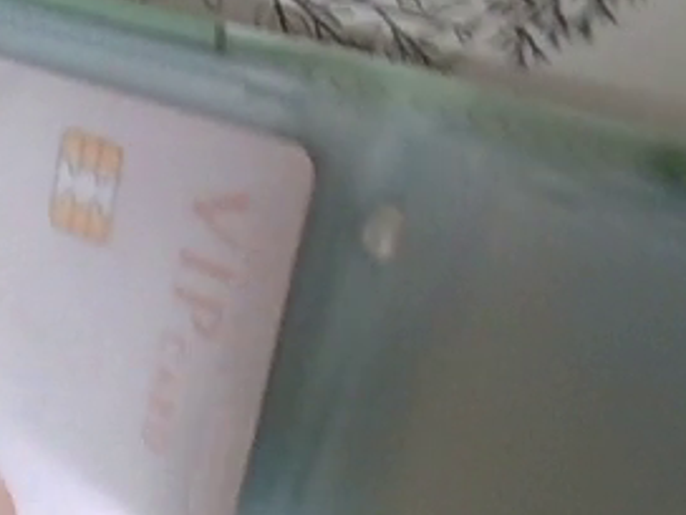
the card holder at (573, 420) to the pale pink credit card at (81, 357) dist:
2.3 in
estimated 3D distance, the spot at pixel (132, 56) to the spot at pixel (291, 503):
2.1 in
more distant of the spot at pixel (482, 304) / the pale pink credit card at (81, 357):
The pale pink credit card at (81, 357)
